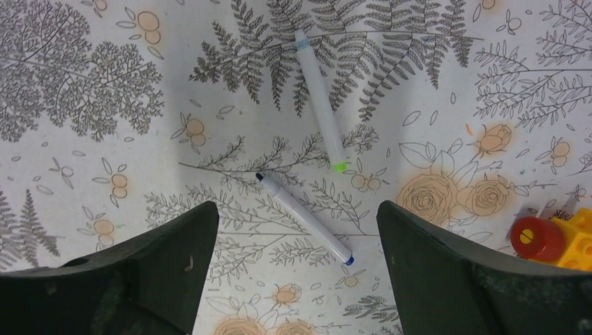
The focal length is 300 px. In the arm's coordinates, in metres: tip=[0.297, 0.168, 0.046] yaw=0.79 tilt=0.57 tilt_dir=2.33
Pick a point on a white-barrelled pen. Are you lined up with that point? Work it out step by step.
White-barrelled pen: pixel (278, 193)
Where the gripper would land: (296, 179)
Error right in the picture ≈ -0.011 m
Error up in the picture ≈ -0.007 m
Picture right, in the arm's axes = (cos(yaw), sin(yaw)) = (cos(0.79), sin(0.79)) = (0.704, 0.710)
Picture up, in the arm's axes = (-sin(yaw), cos(yaw)) = (-0.710, 0.704)
Move = error right × picture right + error up × picture up = -0.011 × (0.704, 0.710) + (-0.007) × (-0.710, 0.704) = (-0.003, -0.013) m
Goal = tip + move = (0.297, 0.168) + (-0.003, -0.013) = (0.294, 0.155) m
Distance to move = √((-0.003)² + (-0.013)²) = 0.013 m
Lined up (within 0.02 m)? 0.013 < 0.02, so yes
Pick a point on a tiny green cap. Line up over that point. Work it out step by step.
Tiny green cap: pixel (340, 167)
Where the gripper would land: (296, 179)
Error right in the picture ≈ 0.027 m
Error up in the picture ≈ 0.010 m
Picture right, in the arm's axes = (cos(yaw), sin(yaw)) = (cos(0.79), sin(0.79)) = (0.704, 0.710)
Picture up, in the arm's axes = (-sin(yaw), cos(yaw)) = (-0.710, 0.704)
Move = error right × picture right + error up × picture up = 0.027 × (0.704, 0.710) + 0.010 × (-0.710, 0.704) = (0.012, 0.026) m
Goal = tip + move = (0.297, 0.168) + (0.012, 0.026) = (0.309, 0.194) m
Distance to move = √(0.012² + 0.026²) = 0.029 m
Lined up already (within 0.02 m)? 0.029 ≥ 0.02, so no
